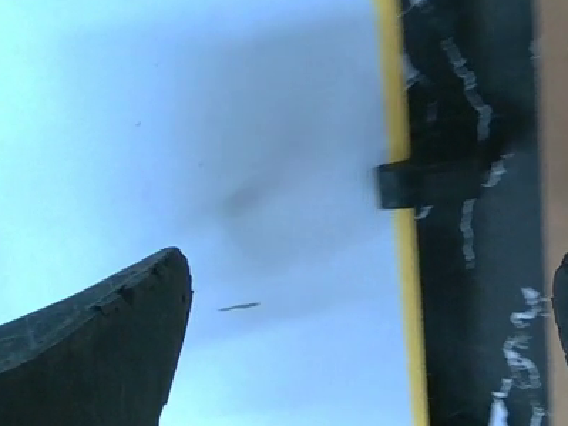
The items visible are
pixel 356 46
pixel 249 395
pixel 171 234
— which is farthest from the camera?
pixel 249 395

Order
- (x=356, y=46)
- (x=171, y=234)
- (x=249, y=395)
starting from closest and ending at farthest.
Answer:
1. (x=356, y=46)
2. (x=171, y=234)
3. (x=249, y=395)

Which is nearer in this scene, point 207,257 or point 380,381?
point 207,257

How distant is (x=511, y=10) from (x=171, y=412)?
0.531ft

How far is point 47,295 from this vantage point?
0.183 m

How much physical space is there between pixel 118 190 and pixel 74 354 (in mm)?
81

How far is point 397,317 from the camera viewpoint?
0.663 feet

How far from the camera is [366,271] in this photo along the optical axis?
19.2cm

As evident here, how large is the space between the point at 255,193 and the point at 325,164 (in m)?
0.021

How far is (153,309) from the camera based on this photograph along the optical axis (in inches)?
5.15

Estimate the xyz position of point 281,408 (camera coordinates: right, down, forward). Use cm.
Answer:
(0.0, 6.7, 21.6)

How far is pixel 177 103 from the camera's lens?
165 mm

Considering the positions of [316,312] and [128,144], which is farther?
[316,312]

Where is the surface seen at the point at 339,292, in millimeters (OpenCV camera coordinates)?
(18, 25, 195)

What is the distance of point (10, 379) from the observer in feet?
0.275

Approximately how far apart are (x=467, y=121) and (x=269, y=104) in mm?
64

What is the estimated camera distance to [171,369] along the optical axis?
142 millimetres

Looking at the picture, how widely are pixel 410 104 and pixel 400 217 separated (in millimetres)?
40

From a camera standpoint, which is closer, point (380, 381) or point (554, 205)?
point (554, 205)

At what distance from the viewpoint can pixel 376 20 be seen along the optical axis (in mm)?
156

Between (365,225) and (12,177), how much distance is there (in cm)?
9.5

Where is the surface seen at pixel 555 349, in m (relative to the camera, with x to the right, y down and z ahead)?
(0.095, 0.048, 0.205)

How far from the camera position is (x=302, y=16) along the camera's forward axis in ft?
0.512
